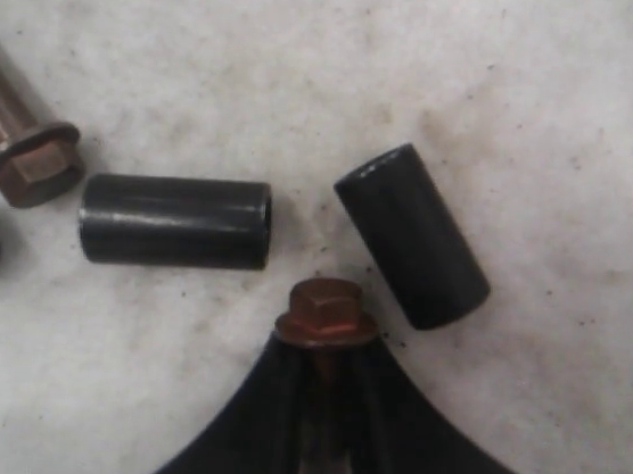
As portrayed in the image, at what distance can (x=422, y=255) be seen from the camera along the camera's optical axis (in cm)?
10.7

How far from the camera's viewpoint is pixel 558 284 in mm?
124

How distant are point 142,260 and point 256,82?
0.141ft

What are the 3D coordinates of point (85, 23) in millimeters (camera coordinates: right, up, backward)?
(-47, 44, -113)

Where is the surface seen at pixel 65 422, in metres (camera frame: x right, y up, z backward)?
(-0.055, -0.041, -0.126)

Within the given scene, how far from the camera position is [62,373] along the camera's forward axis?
12.4cm

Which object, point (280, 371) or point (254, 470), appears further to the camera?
point (280, 371)

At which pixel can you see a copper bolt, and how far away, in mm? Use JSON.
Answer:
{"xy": [326, 313], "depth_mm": 107}

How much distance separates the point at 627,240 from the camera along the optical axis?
0.122 m

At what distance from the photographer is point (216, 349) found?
12.4cm

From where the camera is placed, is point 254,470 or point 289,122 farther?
point 289,122

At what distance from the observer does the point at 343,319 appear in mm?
108

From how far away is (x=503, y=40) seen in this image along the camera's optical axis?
0.379 ft

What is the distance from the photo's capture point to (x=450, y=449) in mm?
74

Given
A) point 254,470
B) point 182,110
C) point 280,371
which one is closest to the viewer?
point 254,470

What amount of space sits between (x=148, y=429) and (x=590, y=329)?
101mm

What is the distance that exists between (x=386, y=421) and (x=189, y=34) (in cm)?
8.4
